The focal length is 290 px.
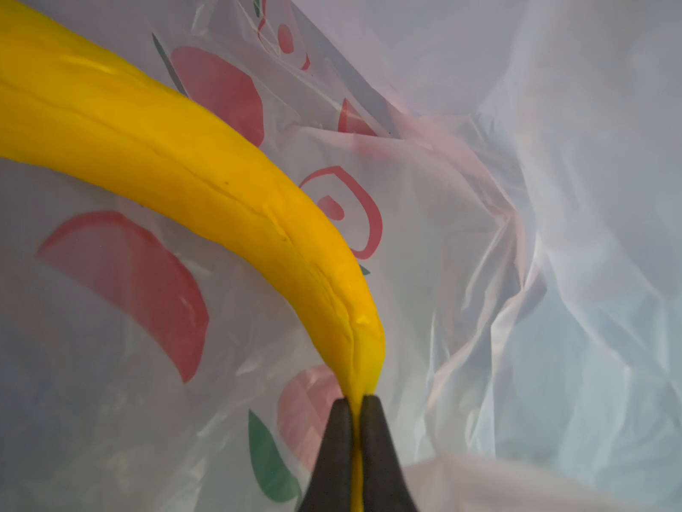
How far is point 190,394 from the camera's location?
15.1cm

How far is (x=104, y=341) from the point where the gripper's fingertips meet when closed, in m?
0.113

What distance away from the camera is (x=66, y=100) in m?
0.082

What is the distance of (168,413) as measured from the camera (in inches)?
5.69

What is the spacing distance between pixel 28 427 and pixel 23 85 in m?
0.117

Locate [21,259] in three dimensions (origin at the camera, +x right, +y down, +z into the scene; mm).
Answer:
(-125, 1, 115)

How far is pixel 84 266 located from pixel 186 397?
0.075m

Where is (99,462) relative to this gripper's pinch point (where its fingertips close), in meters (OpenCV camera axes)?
(-0.107, 0.034, 0.032)

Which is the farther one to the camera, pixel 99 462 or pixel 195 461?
pixel 195 461

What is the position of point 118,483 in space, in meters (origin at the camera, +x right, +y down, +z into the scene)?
(-0.099, 0.095, 0.131)

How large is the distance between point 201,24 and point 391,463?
214mm

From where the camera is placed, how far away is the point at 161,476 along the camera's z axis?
141mm

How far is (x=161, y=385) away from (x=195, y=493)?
2.23 inches

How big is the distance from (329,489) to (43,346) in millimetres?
131

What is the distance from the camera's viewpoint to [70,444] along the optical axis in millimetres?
122

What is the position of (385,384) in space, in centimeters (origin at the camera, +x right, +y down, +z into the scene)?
(3.1, 8.3, 19.9)

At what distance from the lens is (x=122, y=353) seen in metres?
0.134

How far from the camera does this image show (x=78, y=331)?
12.5 cm

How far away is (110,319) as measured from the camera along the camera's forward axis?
131 millimetres

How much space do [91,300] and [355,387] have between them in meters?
0.120

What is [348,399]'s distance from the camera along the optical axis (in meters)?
0.092
